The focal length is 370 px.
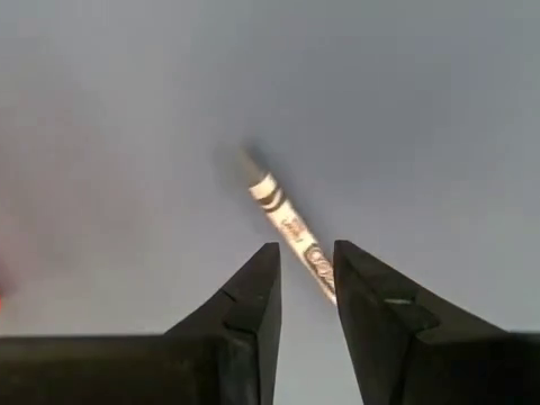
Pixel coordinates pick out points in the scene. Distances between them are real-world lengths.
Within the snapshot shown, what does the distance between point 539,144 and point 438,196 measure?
34 millimetres

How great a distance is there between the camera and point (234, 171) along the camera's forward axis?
12.5cm

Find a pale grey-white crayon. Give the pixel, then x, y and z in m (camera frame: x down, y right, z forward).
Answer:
(282, 219), at (0.006, 0.005, 0.131)

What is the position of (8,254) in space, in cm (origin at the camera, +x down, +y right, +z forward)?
(2.1, -10.7, 14.8)

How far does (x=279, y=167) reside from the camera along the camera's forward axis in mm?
124

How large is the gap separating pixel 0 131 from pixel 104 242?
5.2cm

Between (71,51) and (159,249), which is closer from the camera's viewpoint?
(71,51)

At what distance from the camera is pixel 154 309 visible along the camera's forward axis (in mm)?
160

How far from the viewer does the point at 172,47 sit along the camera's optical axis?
106mm

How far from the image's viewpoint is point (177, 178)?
0.127 m

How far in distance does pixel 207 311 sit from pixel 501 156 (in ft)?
0.353

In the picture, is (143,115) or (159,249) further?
(159,249)

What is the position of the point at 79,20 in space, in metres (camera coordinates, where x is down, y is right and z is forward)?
(-0.052, -0.054, 0.103)

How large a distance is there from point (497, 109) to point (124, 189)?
0.125 metres

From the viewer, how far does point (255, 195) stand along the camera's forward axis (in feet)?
0.419

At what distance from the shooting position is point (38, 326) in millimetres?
169

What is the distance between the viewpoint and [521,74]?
0.348 ft

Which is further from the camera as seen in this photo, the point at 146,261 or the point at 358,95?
the point at 146,261
